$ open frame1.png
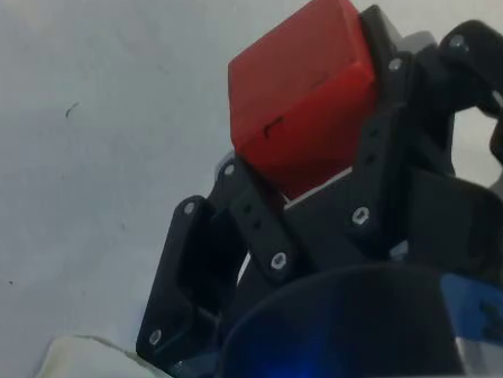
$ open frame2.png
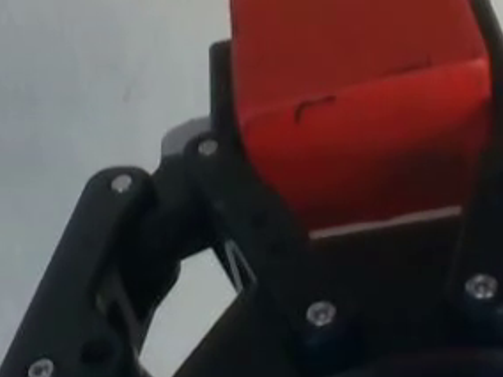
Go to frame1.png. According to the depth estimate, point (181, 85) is 487 mm from the camera.
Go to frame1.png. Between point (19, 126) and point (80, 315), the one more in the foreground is point (19, 126).
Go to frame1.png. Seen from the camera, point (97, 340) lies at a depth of 693 mm.
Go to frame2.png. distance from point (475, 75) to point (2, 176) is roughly 387 mm
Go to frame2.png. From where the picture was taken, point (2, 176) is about 525 mm away.
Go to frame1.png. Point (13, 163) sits 534 mm from the camera.
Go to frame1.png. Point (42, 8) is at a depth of 443 mm.
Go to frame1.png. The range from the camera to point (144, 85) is 487 mm.
